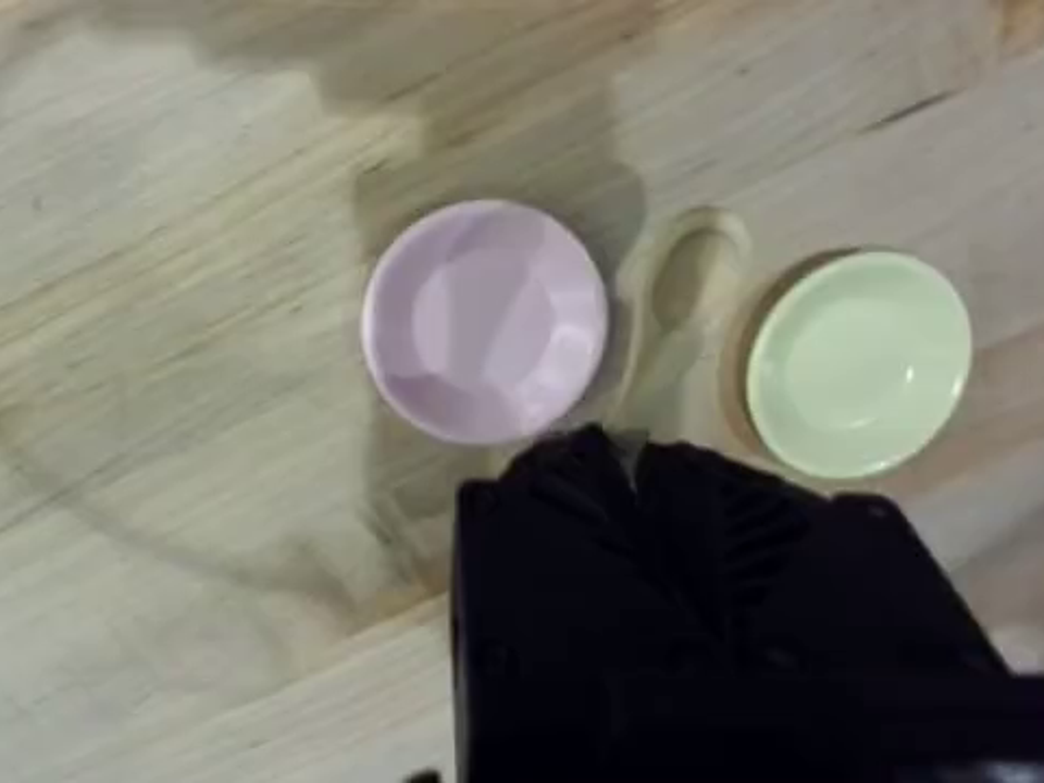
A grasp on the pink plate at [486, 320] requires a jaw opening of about 8.0 centimeters.
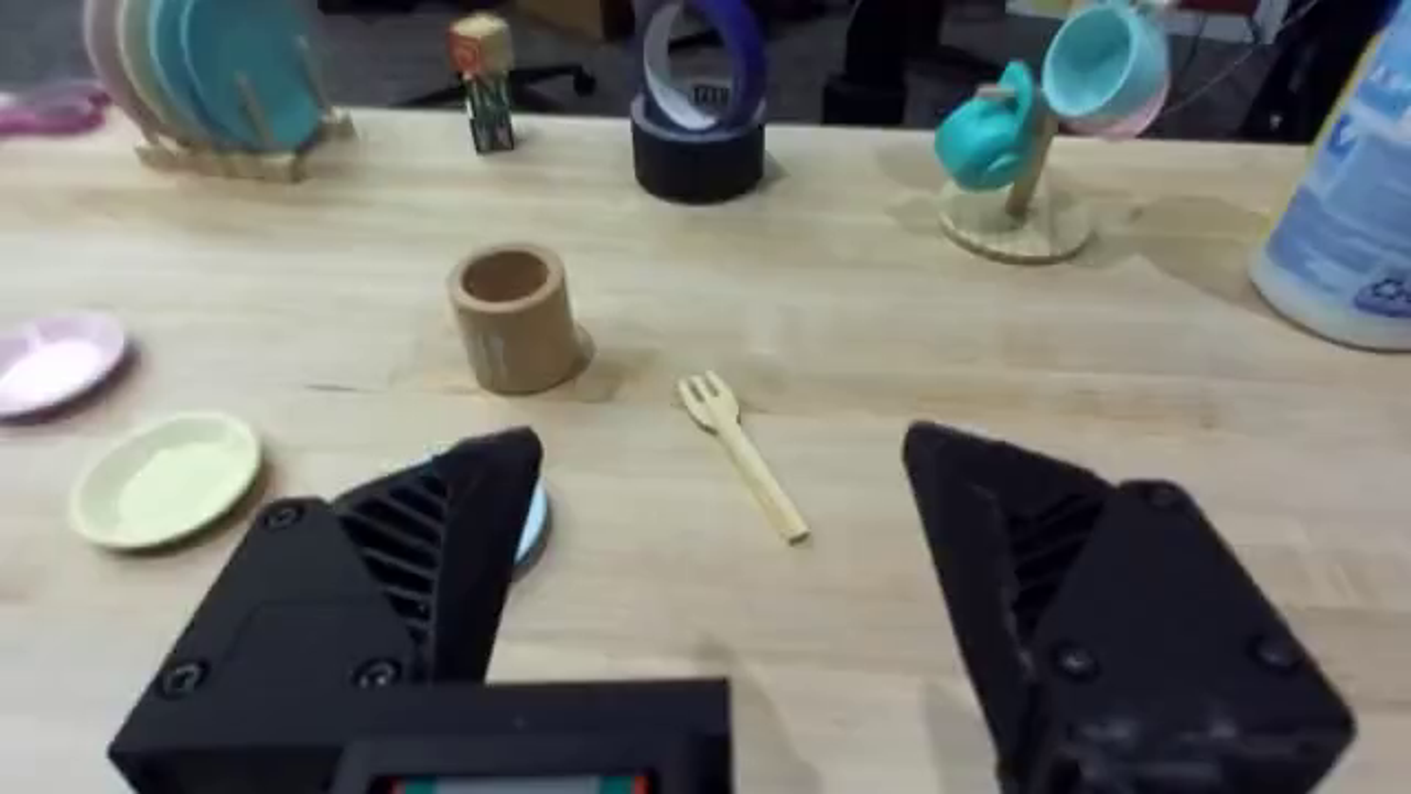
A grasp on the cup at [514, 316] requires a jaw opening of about 5.4 centimeters.
